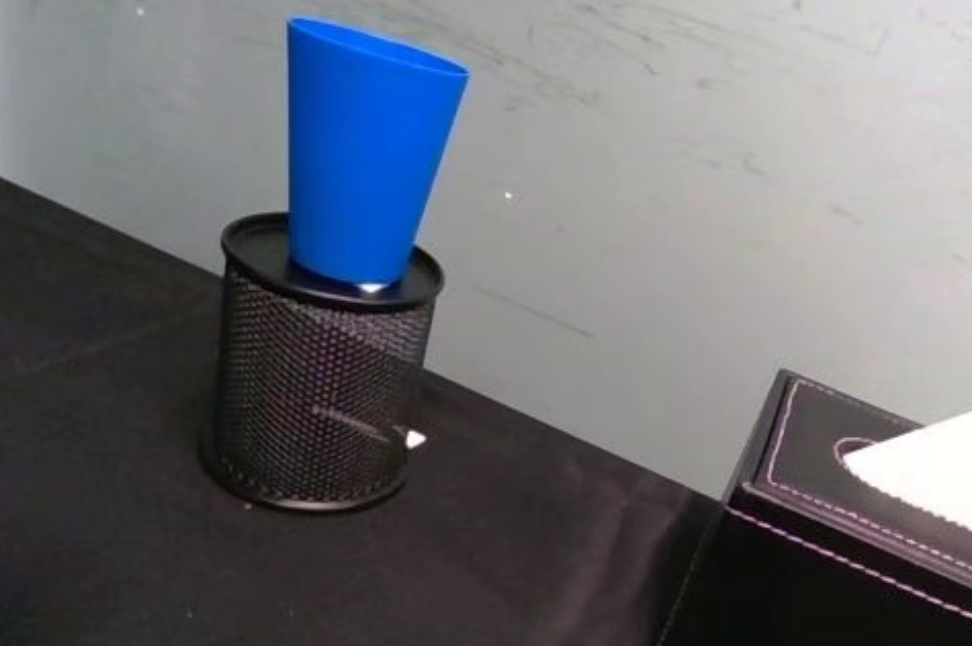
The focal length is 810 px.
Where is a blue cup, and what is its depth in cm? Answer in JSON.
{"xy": [373, 101], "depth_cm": 26.4}
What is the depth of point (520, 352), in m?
0.75
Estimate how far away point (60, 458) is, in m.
0.31
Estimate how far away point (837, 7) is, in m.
0.56
